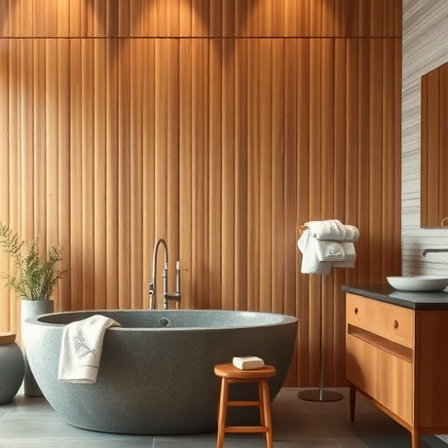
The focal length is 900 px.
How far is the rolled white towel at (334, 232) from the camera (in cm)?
546.5
